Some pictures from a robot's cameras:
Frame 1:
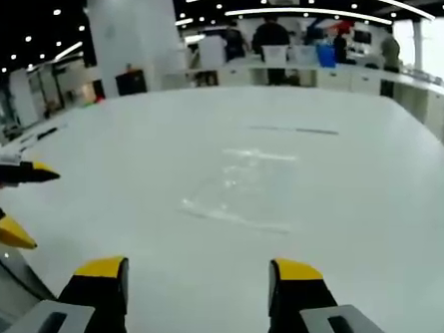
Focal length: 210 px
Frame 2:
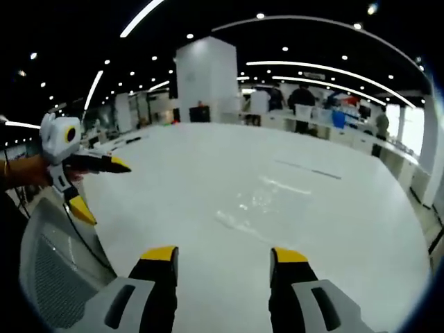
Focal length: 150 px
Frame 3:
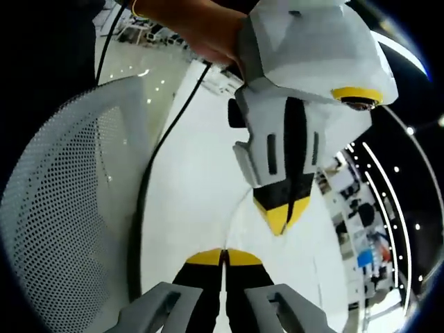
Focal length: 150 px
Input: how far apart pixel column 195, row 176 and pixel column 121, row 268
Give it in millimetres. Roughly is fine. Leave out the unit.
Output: 228
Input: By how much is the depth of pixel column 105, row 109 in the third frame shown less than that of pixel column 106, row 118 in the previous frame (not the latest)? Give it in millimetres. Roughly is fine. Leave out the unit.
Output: 3525
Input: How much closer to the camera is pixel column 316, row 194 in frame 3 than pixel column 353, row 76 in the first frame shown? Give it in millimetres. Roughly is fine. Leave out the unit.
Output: 931
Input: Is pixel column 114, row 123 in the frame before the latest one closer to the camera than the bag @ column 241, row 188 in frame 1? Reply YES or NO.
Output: NO
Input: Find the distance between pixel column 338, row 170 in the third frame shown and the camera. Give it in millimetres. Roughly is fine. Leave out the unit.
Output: 1828
